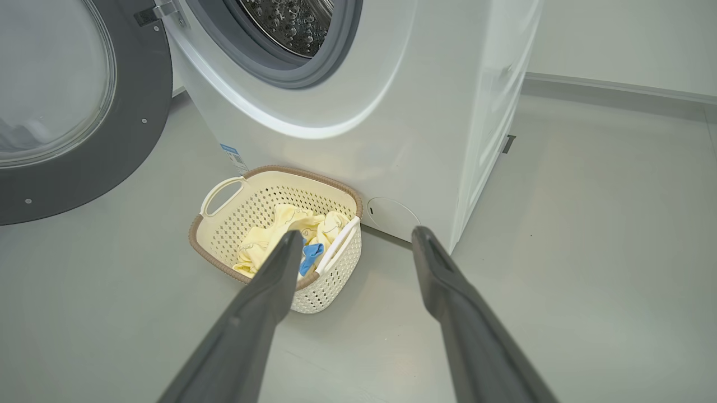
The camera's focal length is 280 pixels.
Input: How much is the distance from the surface at (403, 387) to the surface at (138, 44)? (in inches) Tell me briefly.
Output: Around 25.4 inches, point to point.
Input: Find the real distance, not the image one, between the surface at (336, 73) and the surface at (402, 128). (in inches) Tell me briefly.
Output: The distance is about 4.5 inches.
Input: What's the depth of the surface at (403, 387) in this frame? (in inches) Tell me briefly.
Output: It's roughly 15.5 inches from the lens.
Input: If I drew a straight line from the surface at (266, 32) to the surface at (479, 73), how long would it be? (in inches) Tell me briefly.
Output: Close to 13.5 inches.
